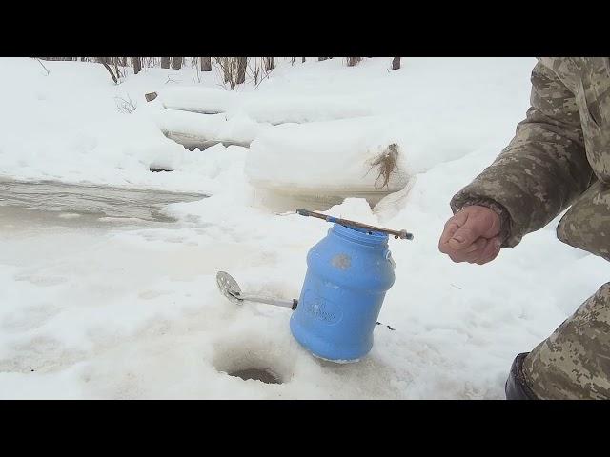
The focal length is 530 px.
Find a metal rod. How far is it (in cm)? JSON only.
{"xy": [356, 224], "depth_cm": 137.4}
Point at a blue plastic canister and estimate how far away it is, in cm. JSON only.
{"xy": [343, 293], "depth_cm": 138.5}
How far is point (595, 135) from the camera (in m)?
1.17
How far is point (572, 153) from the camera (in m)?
1.36
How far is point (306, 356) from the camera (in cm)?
145.6
